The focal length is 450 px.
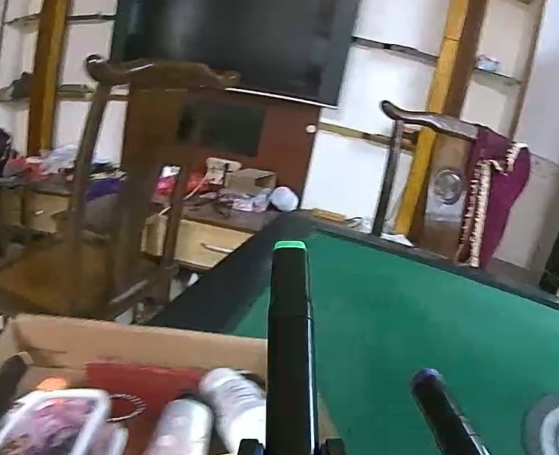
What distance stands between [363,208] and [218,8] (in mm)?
1289

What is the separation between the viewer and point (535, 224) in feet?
7.129

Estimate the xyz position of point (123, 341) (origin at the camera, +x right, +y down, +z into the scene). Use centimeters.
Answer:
(-10.6, 7.3, 28.7)

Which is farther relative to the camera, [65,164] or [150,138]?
[65,164]

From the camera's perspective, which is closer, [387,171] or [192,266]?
[387,171]

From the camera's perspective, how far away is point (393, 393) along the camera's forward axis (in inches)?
13.89

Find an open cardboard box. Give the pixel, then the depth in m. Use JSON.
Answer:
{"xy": [116, 335], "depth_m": 0.285}

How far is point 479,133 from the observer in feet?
3.862

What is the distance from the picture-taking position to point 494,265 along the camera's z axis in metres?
2.075

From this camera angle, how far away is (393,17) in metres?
2.062

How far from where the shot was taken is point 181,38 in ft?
7.117

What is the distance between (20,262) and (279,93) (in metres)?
1.508

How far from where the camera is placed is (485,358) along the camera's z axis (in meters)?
0.440

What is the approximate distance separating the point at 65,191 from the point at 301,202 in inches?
48.62

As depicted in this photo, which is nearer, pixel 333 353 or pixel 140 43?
pixel 333 353

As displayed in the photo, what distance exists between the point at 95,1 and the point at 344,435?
2.761 metres

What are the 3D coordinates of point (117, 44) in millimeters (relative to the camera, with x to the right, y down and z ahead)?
(-864, -1039, 2228)

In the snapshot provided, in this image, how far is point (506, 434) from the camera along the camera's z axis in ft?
1.050
